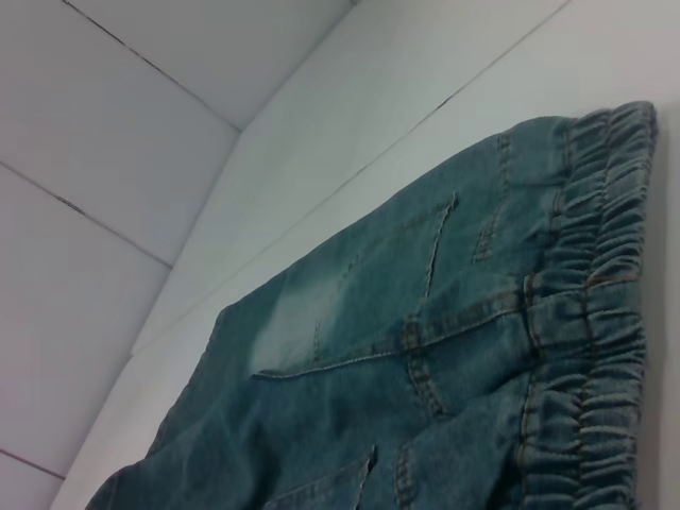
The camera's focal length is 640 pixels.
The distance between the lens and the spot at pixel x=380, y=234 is 18.8 inches.
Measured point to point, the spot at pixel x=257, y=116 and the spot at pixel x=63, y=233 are 18.5 inches apart.
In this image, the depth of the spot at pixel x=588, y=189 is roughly 12.1 inches.
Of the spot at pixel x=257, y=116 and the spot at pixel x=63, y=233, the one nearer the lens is the spot at pixel x=63, y=233.
